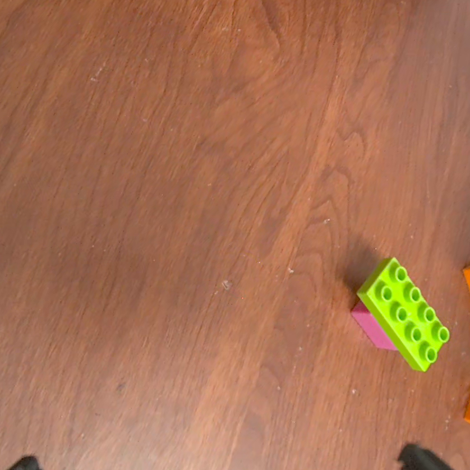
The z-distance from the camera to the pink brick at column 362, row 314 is 0.24 m.
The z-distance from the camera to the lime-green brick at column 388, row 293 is 0.23 m.
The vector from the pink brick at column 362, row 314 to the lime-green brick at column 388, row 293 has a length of 0.02 m.
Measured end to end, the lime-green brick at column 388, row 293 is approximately 0.07 m.
